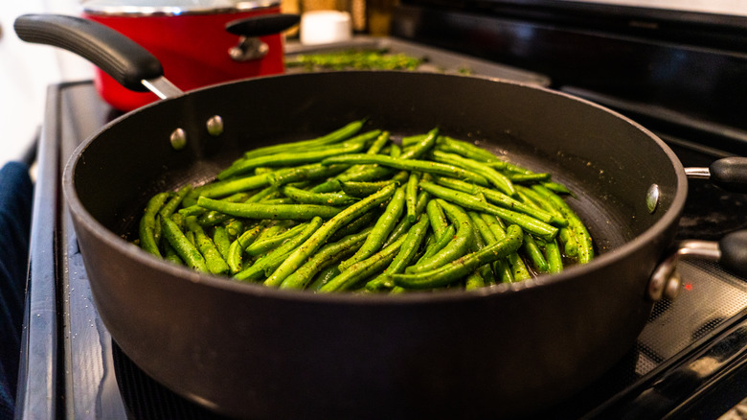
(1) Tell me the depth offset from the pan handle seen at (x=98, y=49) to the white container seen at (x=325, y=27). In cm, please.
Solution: 37.3
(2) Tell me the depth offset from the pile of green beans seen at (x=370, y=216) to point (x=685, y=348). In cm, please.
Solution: -6.4
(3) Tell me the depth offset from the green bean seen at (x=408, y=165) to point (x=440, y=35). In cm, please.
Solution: 28.1
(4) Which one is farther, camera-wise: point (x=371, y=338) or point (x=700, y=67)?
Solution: point (x=700, y=67)
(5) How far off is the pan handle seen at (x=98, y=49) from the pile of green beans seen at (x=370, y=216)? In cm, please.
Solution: 17.1
